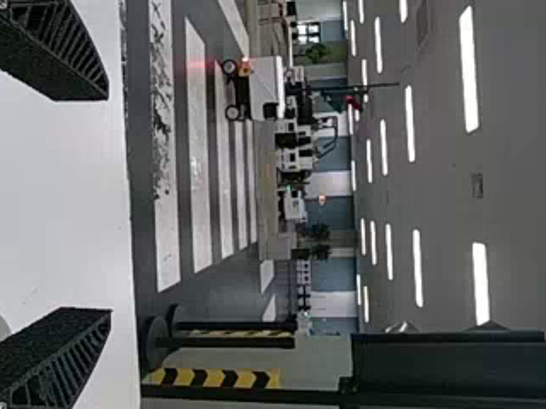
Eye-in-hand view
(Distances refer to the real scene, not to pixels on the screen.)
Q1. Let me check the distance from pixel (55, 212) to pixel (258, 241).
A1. Approximately 20.4 feet.

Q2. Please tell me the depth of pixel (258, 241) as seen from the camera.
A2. Approximately 21.7 feet.

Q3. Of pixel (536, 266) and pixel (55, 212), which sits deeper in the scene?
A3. Pixel (536, 266).

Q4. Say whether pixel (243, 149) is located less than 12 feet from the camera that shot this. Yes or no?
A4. No.

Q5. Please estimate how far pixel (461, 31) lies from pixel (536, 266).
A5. Approximately 8.4 feet.

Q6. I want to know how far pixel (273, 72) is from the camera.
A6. Approximately 14.4 feet.

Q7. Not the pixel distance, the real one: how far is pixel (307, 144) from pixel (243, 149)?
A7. Approximately 13.7 feet.

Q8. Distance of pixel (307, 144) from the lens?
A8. Approximately 30.8 feet.

